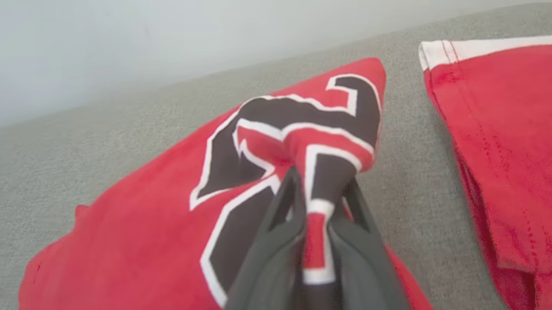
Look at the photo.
From this vantage point, how far off is pixel column 223, row 35, in m?
Answer: roughly 0.496 metres
Would pixel column 399, row 190 be farther from the viewpoint than pixel column 480, row 284? Reply YES or NO.
Answer: YES
pixel column 210, row 64 vs pixel column 419, row 18, which is further away
Answer: pixel column 210, row 64
From where this photo was taken, how far away is pixel column 94, row 45, in m?
Answer: roughly 0.532 metres
Depth of pixel column 234, row 8 from the viewer, in m?
Answer: roughly 0.469 metres
Please estimate how far pixel column 210, row 64 lies from pixel column 223, row 35. I need it in m.
Answer: roughly 0.049 metres
